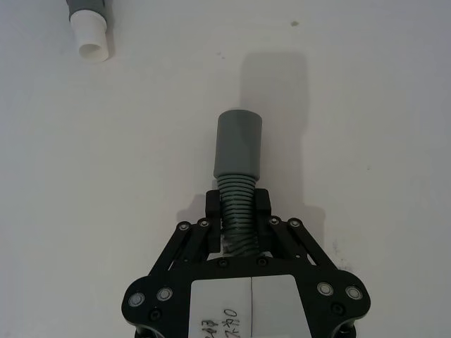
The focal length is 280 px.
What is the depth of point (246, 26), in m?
0.199
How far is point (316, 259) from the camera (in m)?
0.130
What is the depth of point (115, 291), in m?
0.179
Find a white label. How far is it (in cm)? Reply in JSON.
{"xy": [250, 306], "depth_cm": 10.4}
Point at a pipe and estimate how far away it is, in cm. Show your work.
Pixel: (237, 144)
Edges: (217, 182), (255, 183)
Size in the image = sqrt((255 - 217)^2 + (183 - 182)^2) = 38 px
Physical size: about 2.3 cm
Distance = focal length * physical size / size in the image = 280 * 2.3 / 38 = 16.9 cm
